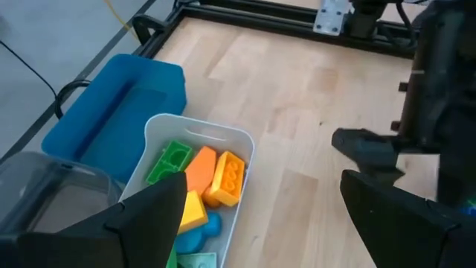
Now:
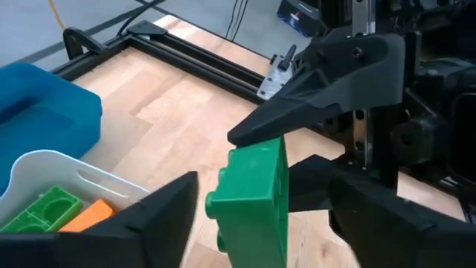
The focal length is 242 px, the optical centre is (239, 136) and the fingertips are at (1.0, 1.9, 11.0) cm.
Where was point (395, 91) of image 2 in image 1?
out of view
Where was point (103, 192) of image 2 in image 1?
[206, 140]
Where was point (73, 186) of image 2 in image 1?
[184, 139]
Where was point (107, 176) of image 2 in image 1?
[209, 125]
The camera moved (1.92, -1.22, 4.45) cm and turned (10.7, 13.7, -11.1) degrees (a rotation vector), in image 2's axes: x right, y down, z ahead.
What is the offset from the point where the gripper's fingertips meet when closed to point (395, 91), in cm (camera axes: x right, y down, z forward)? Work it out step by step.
In image 1: out of view, so can't triangulate
Depth ≈ 10.4 cm
Right of the camera = (x - centre x) * depth / focal length = (395 - 239) * 10.4 / 242 = 6.7 cm
Down from the camera = (y - centre y) * depth / focal length = (91 - 136) * 10.4 / 242 = -1.9 cm
Offset = (right, down, depth) - fingertips = (6.7, -1.9, 10.4) - (1.0, 1.9, 11.0) = (5.7, -3.8, -0.6) cm
Between the fingers? no
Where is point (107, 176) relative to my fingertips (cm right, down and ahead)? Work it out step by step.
In image 1: (209, 125)
Lens distortion: small
With the camera's turn undone = (209, 125) rotated by (-10.7, -13.7, 11.1) degrees = (145, 159)
Shift in x = 145 - 107 = 38 px
Pixels from centre = 145 - 239 = -94 px
Depth = (focal length * move right - pixels from centre * move ahead) / shift = (242 * 1.92 - (-94) * 4.45) / 38 = (464.64 - (-418.3)) / 38 = 882.94 / 38 = 23.2 cm
Right of the camera = (x - centre x) * depth / focal length = (107 - 239) * 23.2 / 242 = -12.7 cm
Down from the camera = (y - centre y) * depth / focal length = (176 - 136) * 23.2 / 242 = 3.8 cm
Offset = (right, down, depth) - fingertips = (-12.7, 3.8, 23.2) - (1.0, 1.9, 11.0) = (-13.7, 1.9, 12.2) cm
Between the fingers? no
